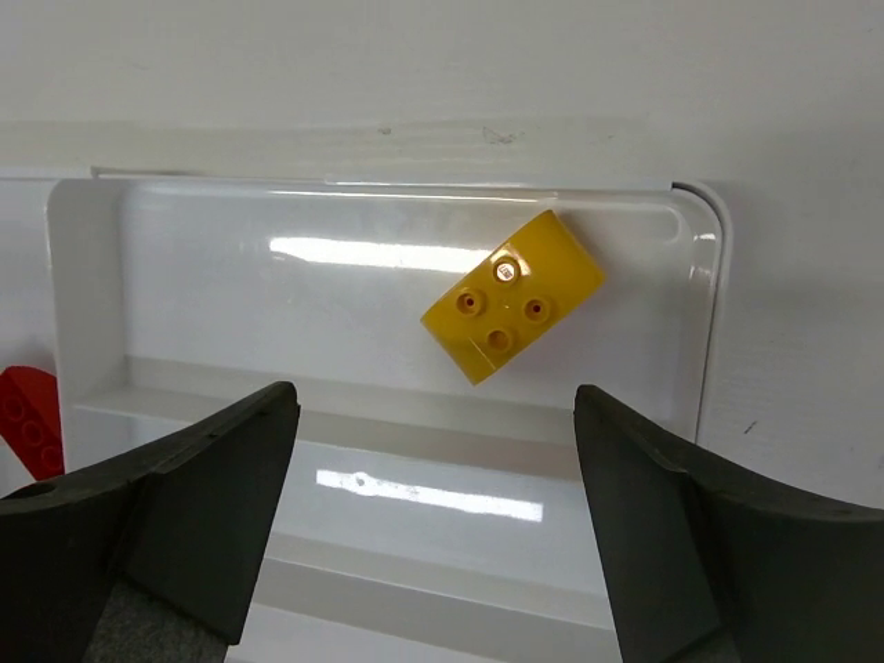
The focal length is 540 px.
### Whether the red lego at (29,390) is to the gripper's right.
no

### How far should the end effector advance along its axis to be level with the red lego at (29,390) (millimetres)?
The red lego at (29,390): 65 mm.

